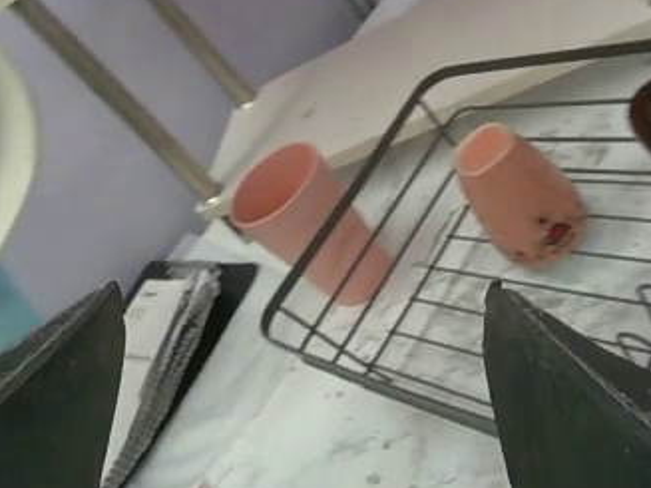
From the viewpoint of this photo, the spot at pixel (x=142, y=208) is 0.923 m away.
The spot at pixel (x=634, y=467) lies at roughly 0.082 m from the camera.
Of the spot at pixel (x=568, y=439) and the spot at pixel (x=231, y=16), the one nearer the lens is the spot at pixel (x=568, y=439).
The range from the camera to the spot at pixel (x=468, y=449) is 0.505 m.
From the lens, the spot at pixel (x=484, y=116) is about 0.714 m away.
